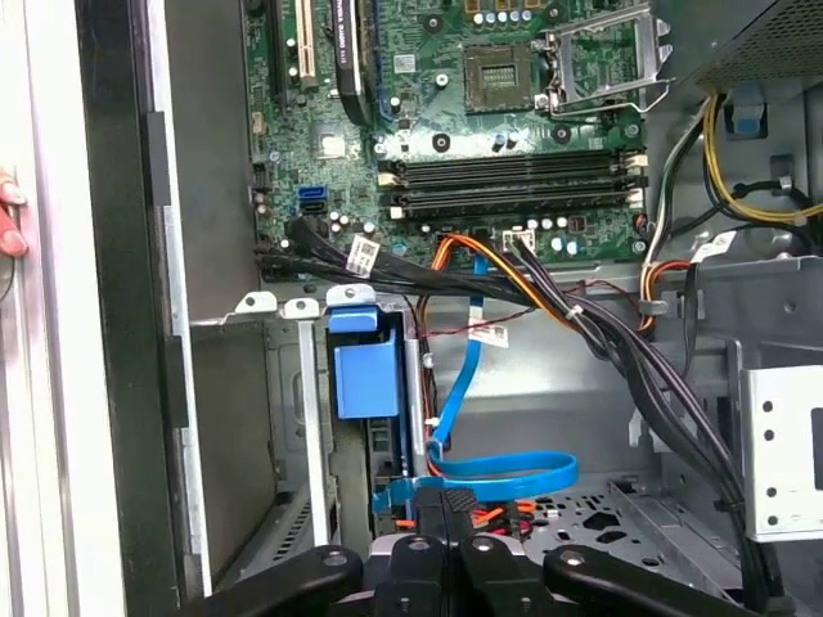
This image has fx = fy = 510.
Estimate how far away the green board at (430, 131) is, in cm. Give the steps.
Actual span ~ 24.4 cm
Edge pixels: (250, 131), (642, 131)
Apparent span = 642 - 250 = 392 px
Distance from the camera = focal length * actual span / apparent span = 510 * 24.4 / 392 = 31.7 cm
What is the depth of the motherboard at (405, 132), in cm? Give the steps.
Actual span ~ 24.4 cm
Edge pixels: (250, 132), (642, 132)
Apparent span = 642 - 250 = 392 px
Distance from the camera = focal length * actual span / apparent span = 510 * 24.4 / 392 = 31.7 cm
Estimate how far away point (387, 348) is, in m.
0.18
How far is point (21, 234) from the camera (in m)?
0.34
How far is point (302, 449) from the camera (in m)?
0.34
